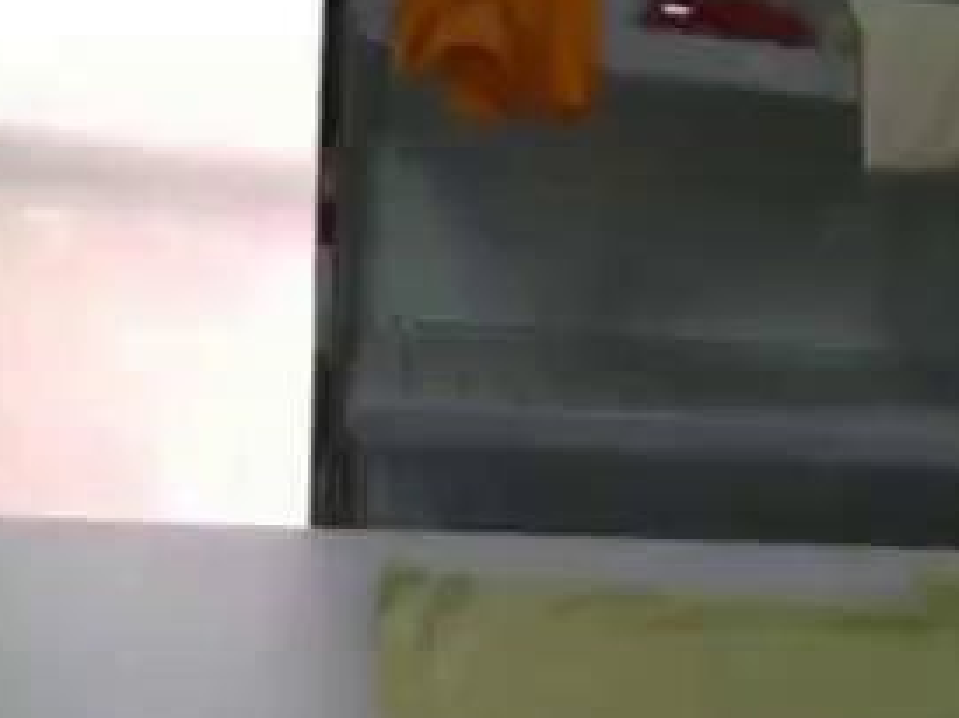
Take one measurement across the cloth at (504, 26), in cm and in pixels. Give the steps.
Actual size ≈ 18.4 cm
Edges: (393, 26), (596, 26)
Size in the image = 596 - 393 = 203 px
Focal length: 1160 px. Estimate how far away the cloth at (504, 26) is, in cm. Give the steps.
Depth = focal length * actual size / size in the image = 1160 * 18.4 / 203 = 105.1 cm
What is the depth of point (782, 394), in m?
1.328
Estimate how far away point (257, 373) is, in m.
1.673
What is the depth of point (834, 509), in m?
1.618
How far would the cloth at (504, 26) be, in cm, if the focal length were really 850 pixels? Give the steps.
Depth = focal length * actual size / size in the image = 850 * 18.4 / 203 = 77.0 cm
